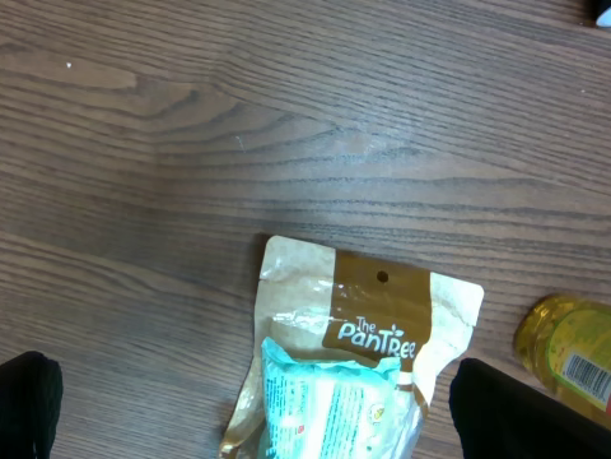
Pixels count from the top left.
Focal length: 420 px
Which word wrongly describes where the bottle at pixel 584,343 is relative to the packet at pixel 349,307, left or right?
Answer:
left
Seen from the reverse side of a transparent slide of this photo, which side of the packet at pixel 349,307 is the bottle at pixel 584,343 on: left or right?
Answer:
left
